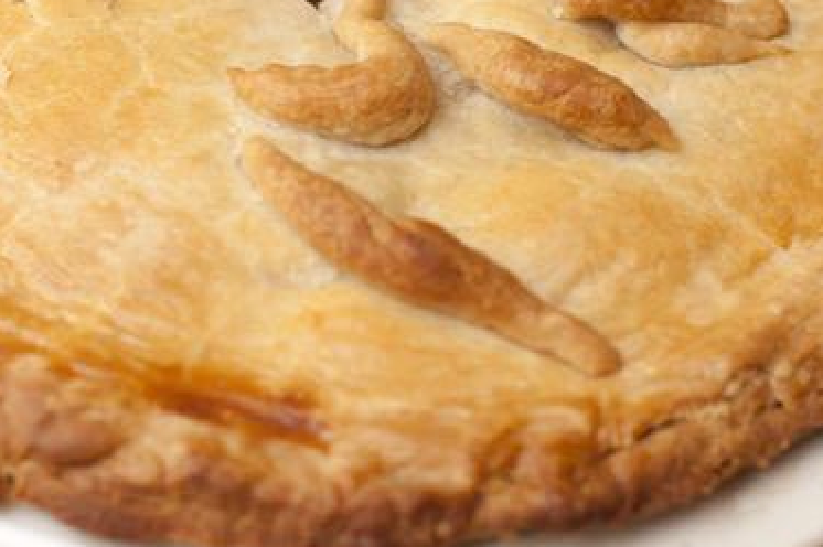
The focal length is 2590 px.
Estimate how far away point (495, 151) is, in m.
0.411
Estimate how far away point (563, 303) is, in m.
0.397
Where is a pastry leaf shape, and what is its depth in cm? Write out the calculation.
Position in the image: (418, 261)
Edge pixels: (241, 164), (621, 367)
Span in the image = √((621 - 241)² + (367 - 164)²) = 431 px
True span ≈ 6.5 cm
Depth = focal length · true span / span in the image = 2590 · 6.5 / 431 = 39.1 cm
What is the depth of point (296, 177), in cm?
39.7
